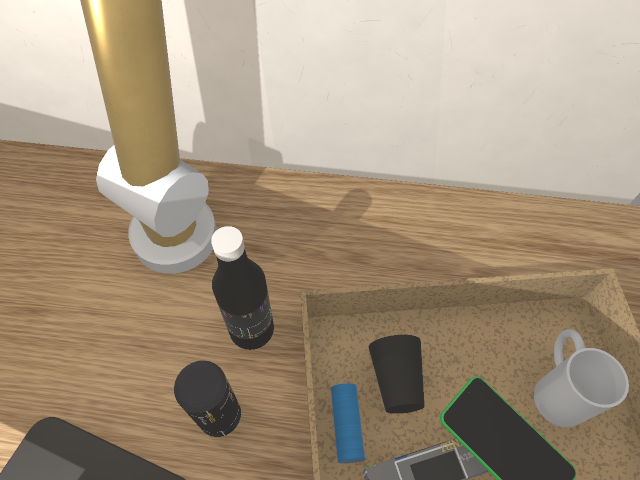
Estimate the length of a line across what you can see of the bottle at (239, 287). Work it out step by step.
Physical size ≈ 5.8 cm
Endpoints: (215, 297), (265, 278)
Size in pixels = √((265 - 215)² + (297 - 278)²) = 53 px
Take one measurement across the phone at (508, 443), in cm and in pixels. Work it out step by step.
Physical size ≈ 7.2 cm
Endpoints: (485, 467), (528, 423)
Size in pixels = √((528 - 485)² + (467 - 423)²) = 62 px
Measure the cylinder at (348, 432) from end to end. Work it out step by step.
Physical size ≈ 8.7 cm
Endpoints: (344, 383), (351, 462)
Size in pixels = √((351 - 344)² + (462 - 383)²) = 79 px
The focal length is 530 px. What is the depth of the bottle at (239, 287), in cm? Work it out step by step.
Depth = focal length × physical size / size in pixels = 530 × 5.8 / 53 = 58.0 cm
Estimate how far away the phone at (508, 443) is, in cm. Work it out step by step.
Depth = focal length × physical size / size in pixels = 530 × 7.2 / 62 = 61.5 cm
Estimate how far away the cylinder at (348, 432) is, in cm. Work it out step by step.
Depth = focal length × physical size / size in pixels = 530 × 8.7 / 79 = 58.4 cm
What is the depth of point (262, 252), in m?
0.77
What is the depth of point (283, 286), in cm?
73.9
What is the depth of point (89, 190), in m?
0.82
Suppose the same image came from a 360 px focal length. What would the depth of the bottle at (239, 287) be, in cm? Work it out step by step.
Depth = focal length × physical size / size in pixels = 360 × 5.8 / 53 = 39.4 cm
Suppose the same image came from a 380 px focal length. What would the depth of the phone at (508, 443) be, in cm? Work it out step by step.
Depth = focal length × physical size / size in pixels = 380 × 7.2 / 62 = 44.1 cm
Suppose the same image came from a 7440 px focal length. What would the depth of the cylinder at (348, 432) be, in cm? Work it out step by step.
Depth = focal length × physical size / size in pixels = 7440 × 8.7 / 79 = 819.3 cm
